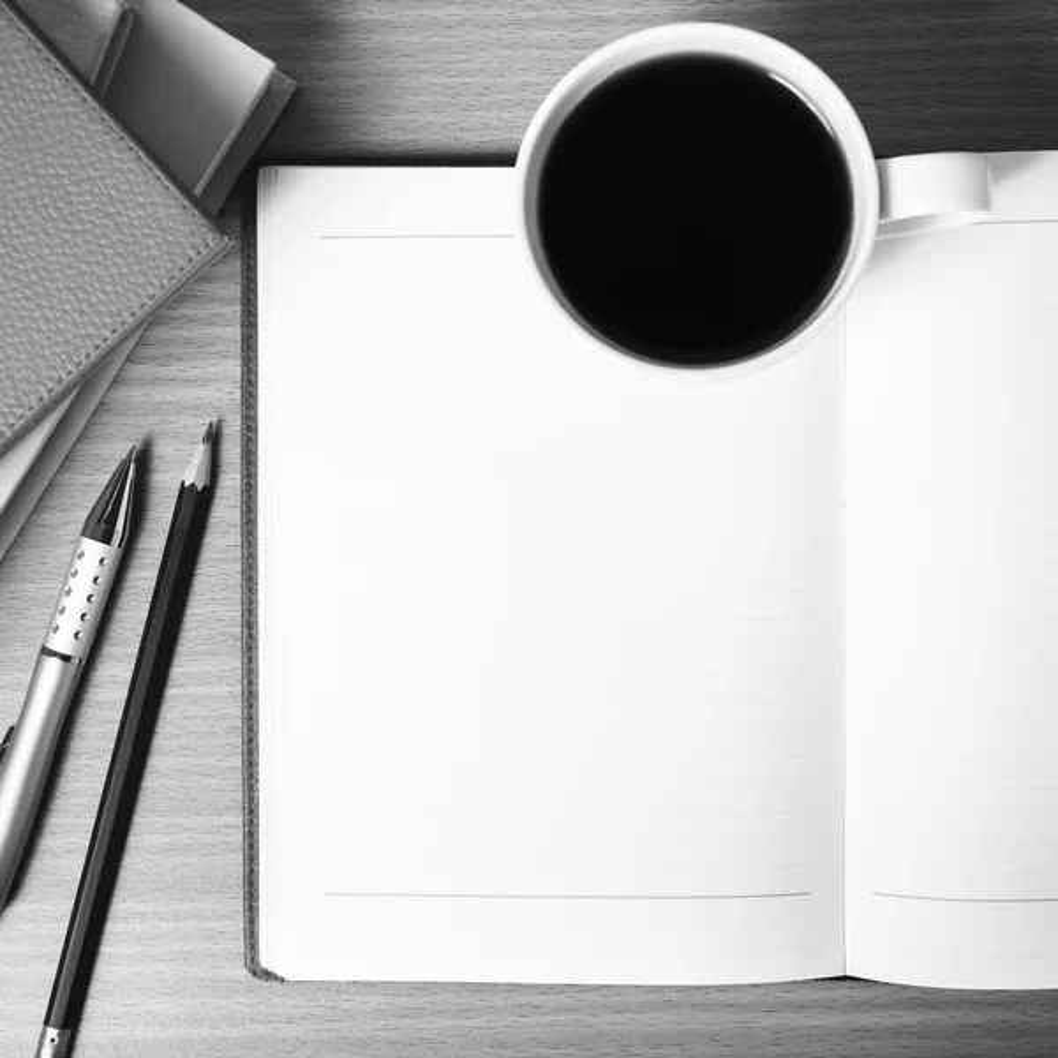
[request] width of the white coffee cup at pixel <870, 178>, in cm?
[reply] 7.5cm
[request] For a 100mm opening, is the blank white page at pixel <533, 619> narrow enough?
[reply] Nope
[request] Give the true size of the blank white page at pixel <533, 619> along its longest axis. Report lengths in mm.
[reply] 225mm
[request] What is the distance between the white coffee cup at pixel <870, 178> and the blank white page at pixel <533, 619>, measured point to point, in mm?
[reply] 145mm
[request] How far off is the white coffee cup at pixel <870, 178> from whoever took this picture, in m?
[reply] 0.383m
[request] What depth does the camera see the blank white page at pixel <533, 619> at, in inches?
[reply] 17.8in
